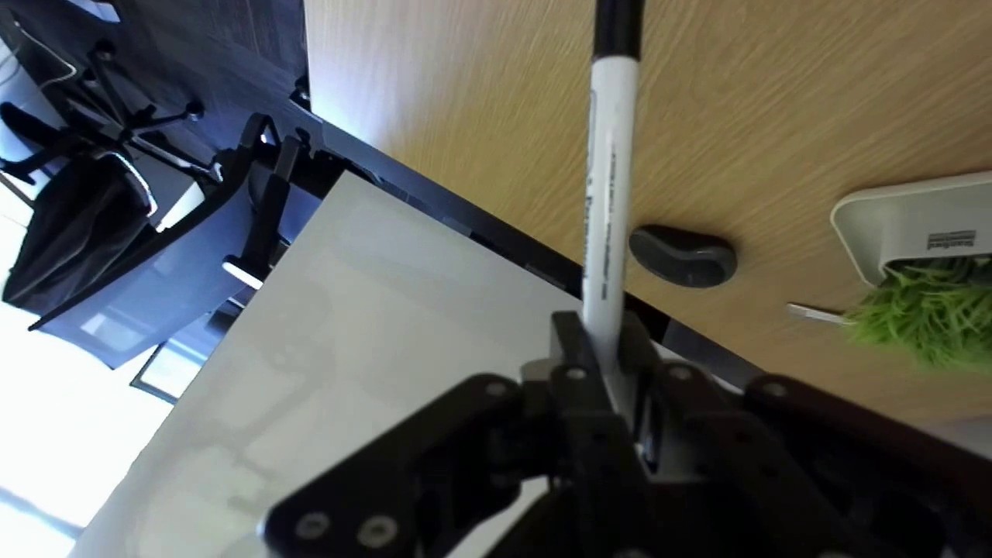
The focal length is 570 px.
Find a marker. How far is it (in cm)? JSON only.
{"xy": [601, 308], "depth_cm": 14.9}
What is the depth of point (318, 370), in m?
0.775
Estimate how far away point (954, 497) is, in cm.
9.2
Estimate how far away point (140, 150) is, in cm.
294.0
